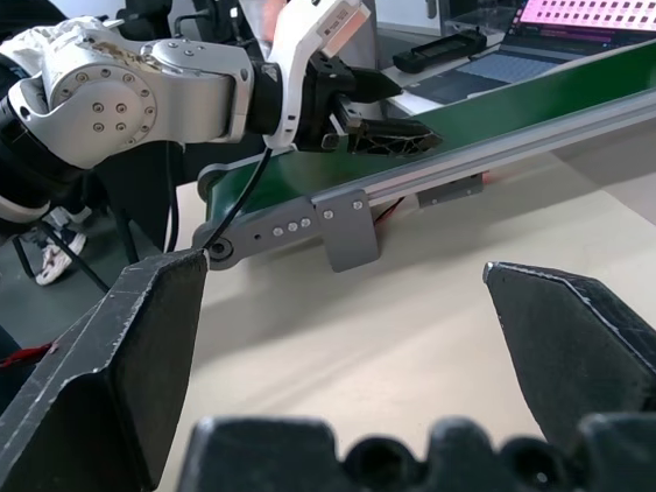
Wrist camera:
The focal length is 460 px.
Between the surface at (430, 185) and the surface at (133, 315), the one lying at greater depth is the surface at (430, 185).
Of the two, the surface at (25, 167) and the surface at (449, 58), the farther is the surface at (449, 58).
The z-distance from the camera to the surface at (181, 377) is 8.0 centimetres.
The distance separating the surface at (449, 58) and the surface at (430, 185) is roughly 70.7 centimetres.
